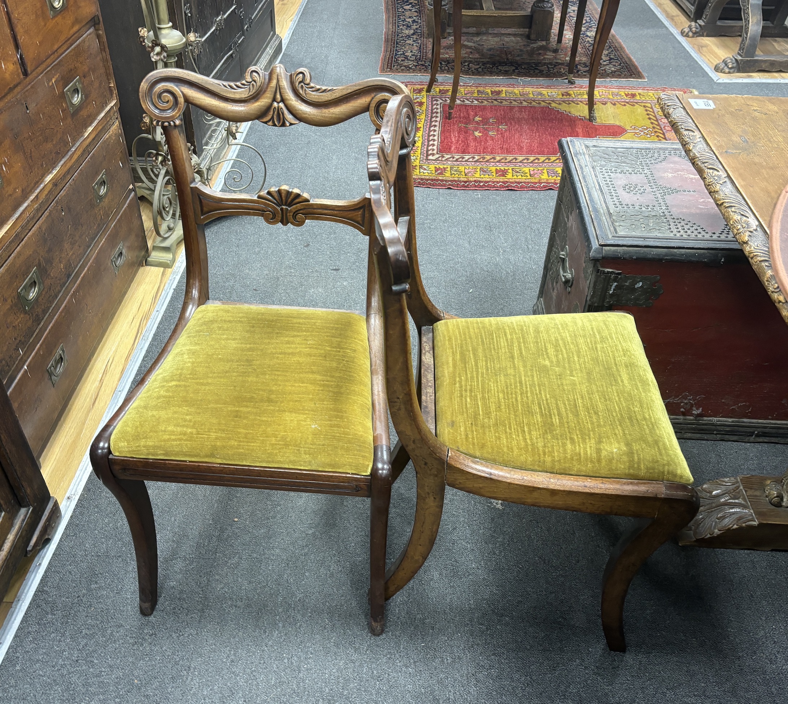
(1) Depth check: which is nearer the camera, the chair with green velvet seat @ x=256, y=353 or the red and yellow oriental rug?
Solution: The chair with green velvet seat.
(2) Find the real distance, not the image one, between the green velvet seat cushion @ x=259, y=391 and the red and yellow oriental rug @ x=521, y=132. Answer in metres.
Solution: Approx. 2.25 m.
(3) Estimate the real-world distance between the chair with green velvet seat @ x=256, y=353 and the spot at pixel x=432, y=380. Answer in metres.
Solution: Approx. 0.32 m.
